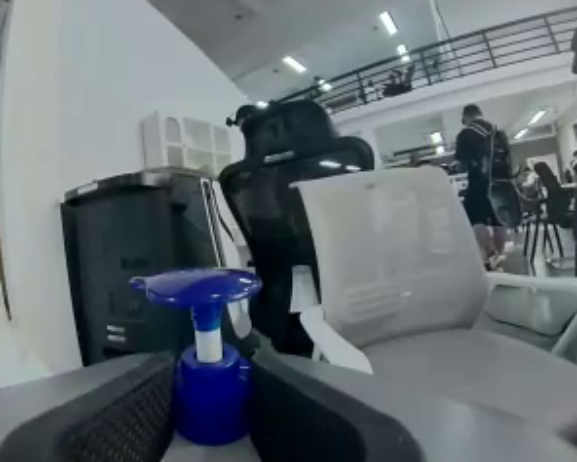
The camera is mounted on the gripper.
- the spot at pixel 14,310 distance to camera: 80.3 cm
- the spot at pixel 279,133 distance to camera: 87.0 cm
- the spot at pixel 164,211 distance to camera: 97.6 cm
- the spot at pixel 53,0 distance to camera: 89.1 cm
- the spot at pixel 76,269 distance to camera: 102.9 cm
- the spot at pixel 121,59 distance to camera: 212.1 cm
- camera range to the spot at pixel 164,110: 252.6 cm
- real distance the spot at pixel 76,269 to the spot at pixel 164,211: 50.9 cm
